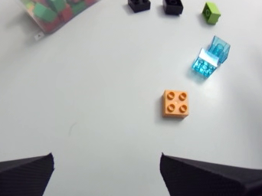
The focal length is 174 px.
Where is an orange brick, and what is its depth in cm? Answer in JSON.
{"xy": [176, 104], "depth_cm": 20.8}
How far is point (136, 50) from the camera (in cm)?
25.1
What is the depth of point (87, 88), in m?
0.246
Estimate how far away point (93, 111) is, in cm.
23.6
